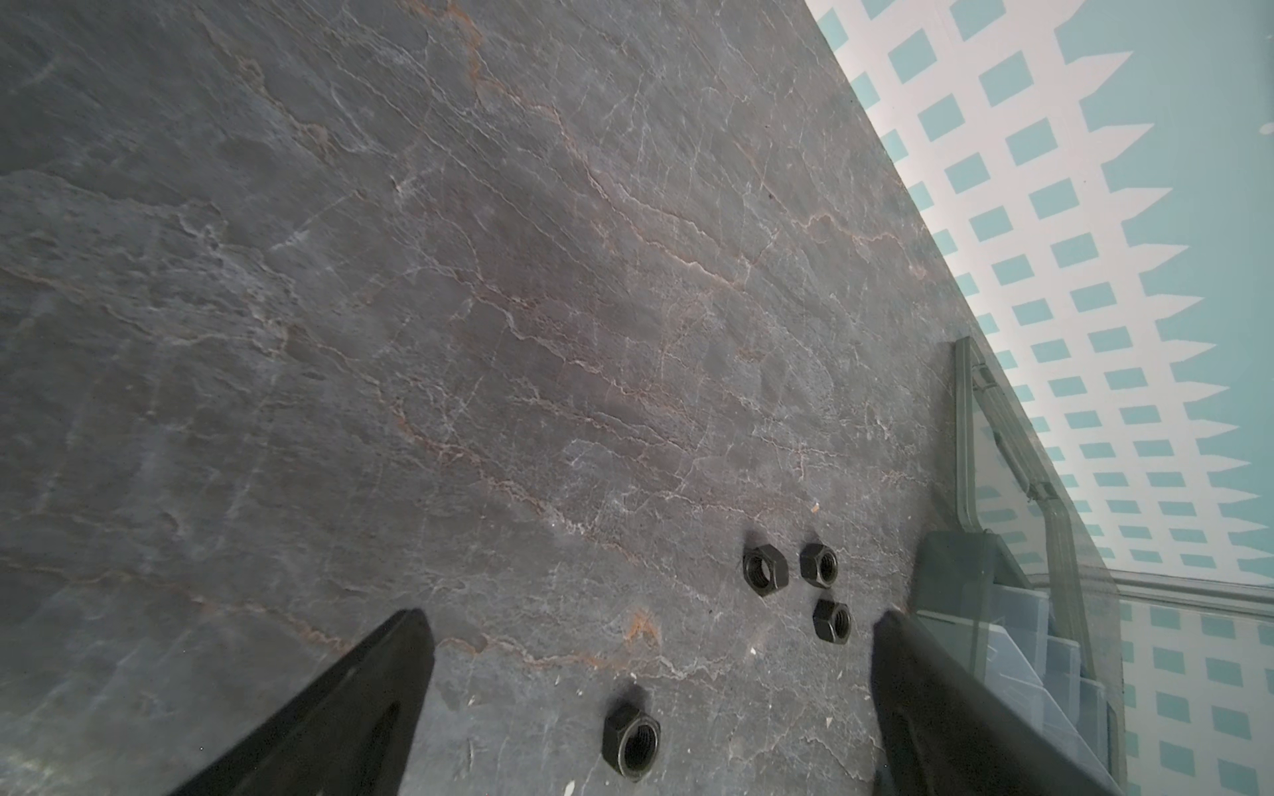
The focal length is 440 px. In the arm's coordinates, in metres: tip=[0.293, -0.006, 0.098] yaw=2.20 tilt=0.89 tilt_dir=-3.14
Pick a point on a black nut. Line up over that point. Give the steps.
Black nut: at (630, 736)
Where the gripper would land: (498, 576)
Gap right in the image: about 0.057 m
Gap up in the image: about -0.064 m
Image right, in the arm's axes = (cos(yaw), sin(yaw)) = (cos(2.20), sin(2.20)) = (-0.589, 0.808)
Image up, in the arm's axes = (-sin(yaw), cos(yaw)) = (-0.808, -0.589)
Move = gap right * image right + gap up * image up = 0.057 * (-0.589, 0.808) + (-0.064) * (-0.808, -0.589) = (0.018, 0.084) m
Goal = tip + move = (0.293, -0.006) + (0.018, 0.084) = (0.311, 0.078) m
Distance to move = sqrt(0.018^2 + 0.084^2) = 0.086 m
Lined up already (within 0.02 m)? 0.086 >= 0.02, so no
